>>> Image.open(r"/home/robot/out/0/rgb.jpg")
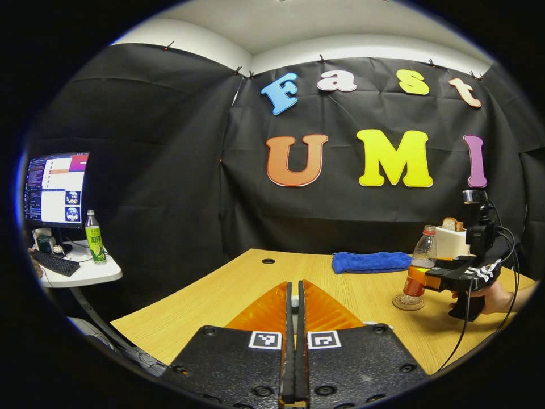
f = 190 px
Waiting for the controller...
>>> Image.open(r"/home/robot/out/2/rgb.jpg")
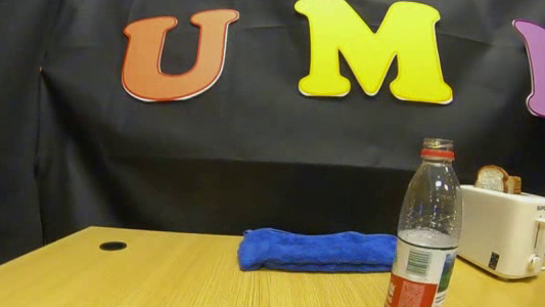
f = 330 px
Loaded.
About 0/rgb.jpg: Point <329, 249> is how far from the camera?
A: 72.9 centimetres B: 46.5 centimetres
A
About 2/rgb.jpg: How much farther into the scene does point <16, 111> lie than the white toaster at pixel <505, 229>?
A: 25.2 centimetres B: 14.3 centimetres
A
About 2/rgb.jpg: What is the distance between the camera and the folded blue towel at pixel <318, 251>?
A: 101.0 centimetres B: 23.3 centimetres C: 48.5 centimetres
C
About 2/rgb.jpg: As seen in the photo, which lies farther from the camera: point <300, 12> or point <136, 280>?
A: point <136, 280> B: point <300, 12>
B
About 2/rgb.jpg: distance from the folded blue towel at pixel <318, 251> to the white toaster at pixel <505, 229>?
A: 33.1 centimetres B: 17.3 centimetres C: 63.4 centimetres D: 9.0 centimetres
A
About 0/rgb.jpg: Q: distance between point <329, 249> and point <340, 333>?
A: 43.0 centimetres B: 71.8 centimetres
B
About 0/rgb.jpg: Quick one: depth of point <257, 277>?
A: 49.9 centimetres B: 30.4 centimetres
A
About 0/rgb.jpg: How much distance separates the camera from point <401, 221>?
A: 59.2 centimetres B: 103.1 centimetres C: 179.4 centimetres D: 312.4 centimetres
A
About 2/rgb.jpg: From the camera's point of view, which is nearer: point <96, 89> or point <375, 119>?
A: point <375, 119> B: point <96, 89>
A
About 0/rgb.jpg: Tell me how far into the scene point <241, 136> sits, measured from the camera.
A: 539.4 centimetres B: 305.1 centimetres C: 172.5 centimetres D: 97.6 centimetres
D
